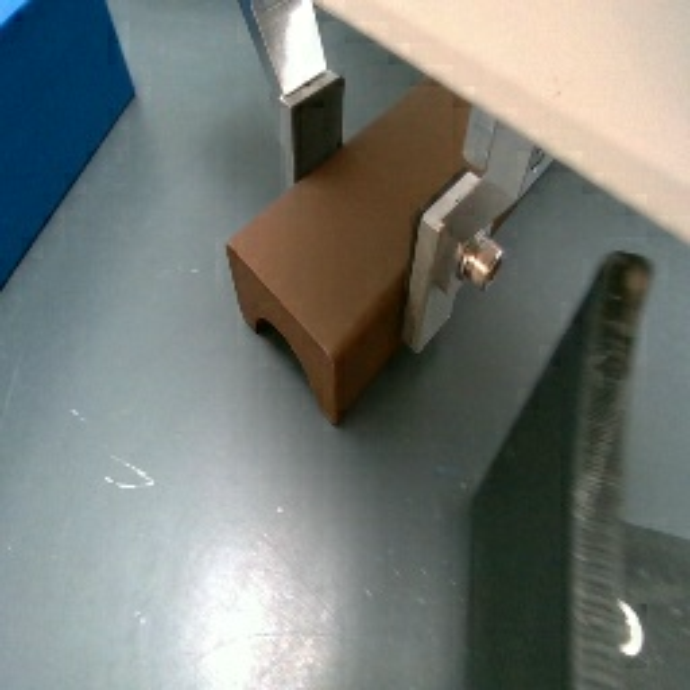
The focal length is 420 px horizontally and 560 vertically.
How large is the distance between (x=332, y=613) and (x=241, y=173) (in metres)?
0.140

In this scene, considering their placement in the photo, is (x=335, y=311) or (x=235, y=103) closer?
(x=335, y=311)

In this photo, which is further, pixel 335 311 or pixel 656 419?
pixel 656 419

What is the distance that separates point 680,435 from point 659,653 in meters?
0.056

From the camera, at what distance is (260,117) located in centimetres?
20.5

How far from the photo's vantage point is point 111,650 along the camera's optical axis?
106 millimetres

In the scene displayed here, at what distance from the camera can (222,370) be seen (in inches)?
5.61

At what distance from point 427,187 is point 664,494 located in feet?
0.324

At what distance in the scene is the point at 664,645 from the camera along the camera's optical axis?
10.0cm

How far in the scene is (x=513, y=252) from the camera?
165 millimetres

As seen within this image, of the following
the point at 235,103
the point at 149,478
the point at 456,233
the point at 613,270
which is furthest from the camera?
the point at 235,103

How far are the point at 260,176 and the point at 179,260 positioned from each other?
0.047 meters

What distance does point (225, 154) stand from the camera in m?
0.193

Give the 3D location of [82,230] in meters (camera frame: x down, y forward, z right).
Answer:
(-0.036, 0.172, -0.105)

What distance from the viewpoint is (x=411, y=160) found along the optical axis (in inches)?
5.58

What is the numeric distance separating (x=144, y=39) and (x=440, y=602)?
0.860 feet

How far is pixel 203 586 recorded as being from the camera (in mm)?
113

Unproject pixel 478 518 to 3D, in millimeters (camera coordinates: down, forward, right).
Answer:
(35, 114, 38)

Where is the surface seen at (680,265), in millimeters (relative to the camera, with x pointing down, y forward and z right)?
(-24, 162, 133)

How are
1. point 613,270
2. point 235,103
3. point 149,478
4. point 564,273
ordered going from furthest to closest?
1. point 235,103
2. point 564,273
3. point 149,478
4. point 613,270

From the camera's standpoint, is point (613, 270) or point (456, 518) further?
point (456, 518)

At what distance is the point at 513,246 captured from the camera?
167 mm

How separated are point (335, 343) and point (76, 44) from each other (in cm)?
15.8
